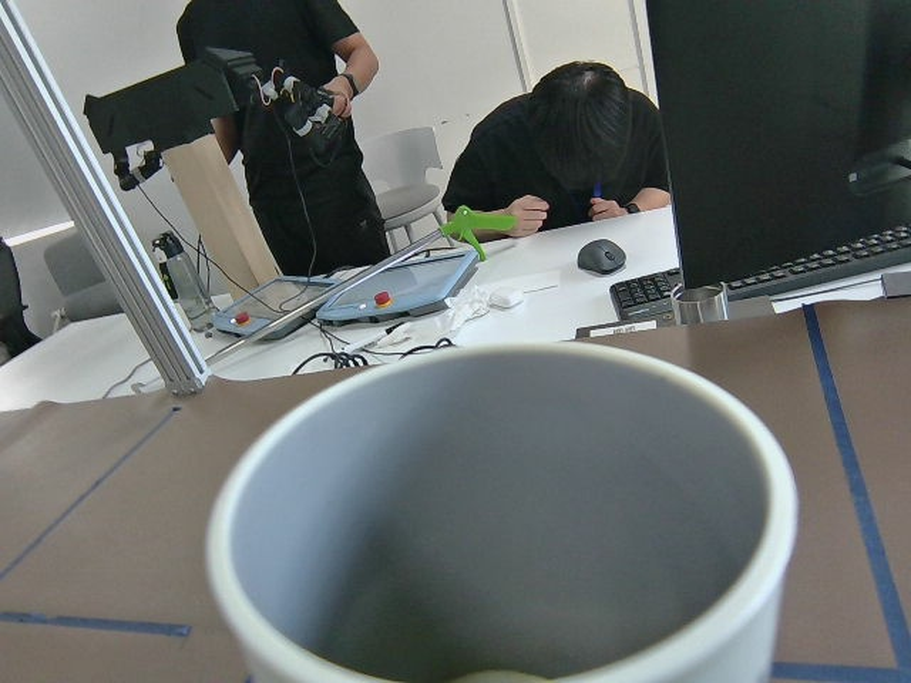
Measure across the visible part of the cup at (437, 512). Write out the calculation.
Physical size ≈ 8.0 cm
Edges: (212, 512), (796, 512)
Size in pixels = 796 − 212 = 584 px
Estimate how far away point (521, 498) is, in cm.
13.4
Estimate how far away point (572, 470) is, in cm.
12.7
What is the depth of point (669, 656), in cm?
7.5
